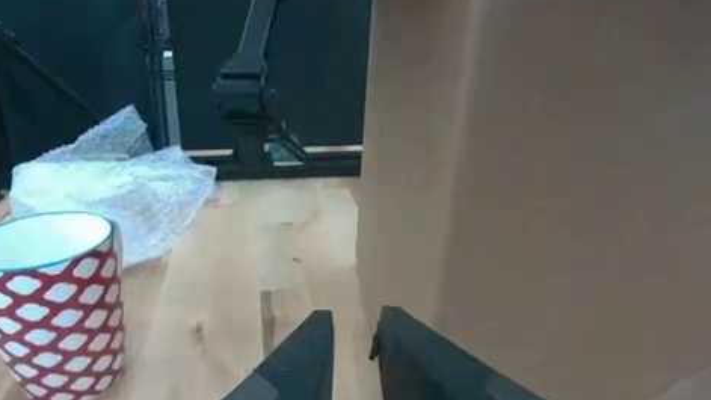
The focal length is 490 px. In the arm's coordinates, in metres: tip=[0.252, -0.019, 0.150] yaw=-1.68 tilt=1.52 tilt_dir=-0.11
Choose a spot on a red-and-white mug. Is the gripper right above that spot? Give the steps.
Red-and-white mug: pixel (49, 308)
Going straight down, the gripper lands: below the picture
Offset right in the picture ≈ -0.157 m
Offset up in the picture ≈ 0.145 m
Picture right, in the arm's axes = (cos(yaw), sin(yaw)) = (cos(-1.68), sin(-1.68)) = (-0.109, -0.994)
Picture up, in the arm's axes = (-sin(yaw), cos(yaw)) = (0.994, -0.109)
Move = offset right * picture right + offset up * picture up = -0.157 * (-0.109, -0.994) + 0.145 * (0.994, -0.109) = (0.161, 0.140) m
Goal = tip + move = (0.252, -0.019) + (0.161, 0.140) = (0.413, 0.121) m
Length of the move = sqrt(0.161^2 + 0.140^2) = 0.213 m
Lined up (within 0.02 m)? 0.213 >= 0.02, so no
